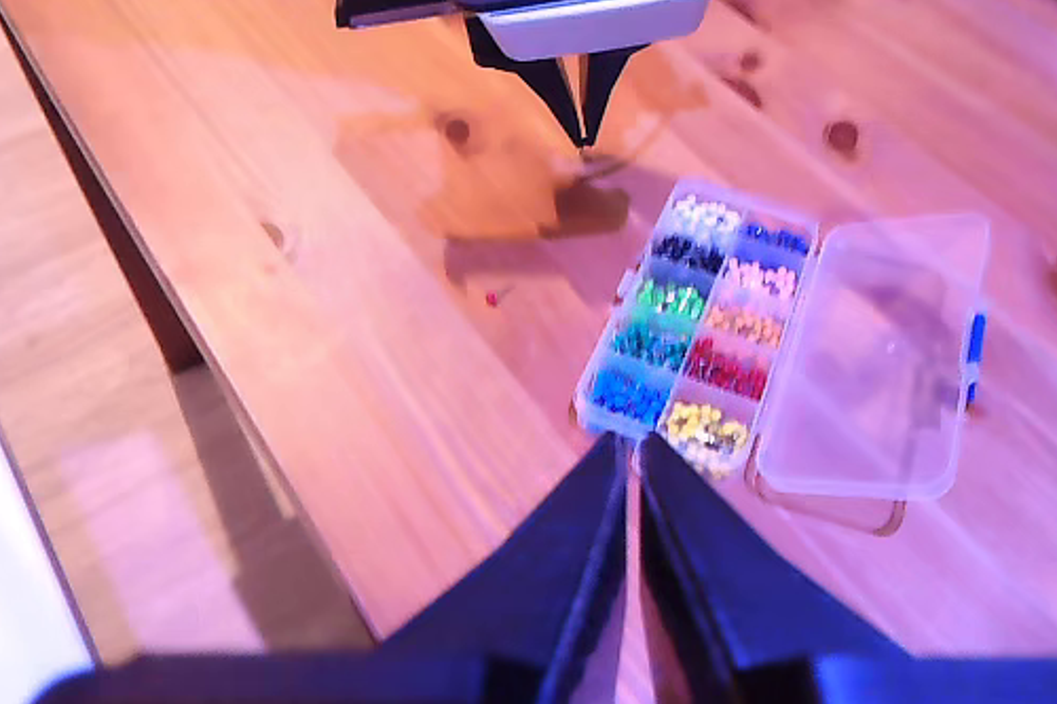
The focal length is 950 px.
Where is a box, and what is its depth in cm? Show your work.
Location: (848, 381)
Endpoints: (610, 321), (977, 367)
Apparent span = √((977 - 610)² + (367 - 321)²) = 370 px
Real span ≈ 13.1 cm
Distance = focal length · real span / apparent span = 950 · 13.1 / 370 = 33.6 cm
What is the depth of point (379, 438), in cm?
33.9
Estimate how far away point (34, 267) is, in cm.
136.2
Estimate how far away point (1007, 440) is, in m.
0.357
